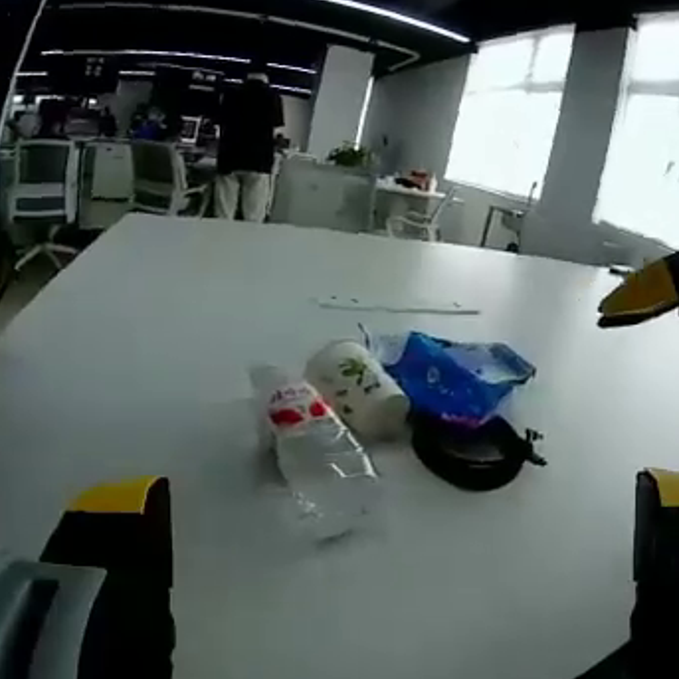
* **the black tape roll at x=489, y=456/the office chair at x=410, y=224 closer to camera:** the black tape roll
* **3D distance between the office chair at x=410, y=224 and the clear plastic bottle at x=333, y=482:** 296 cm
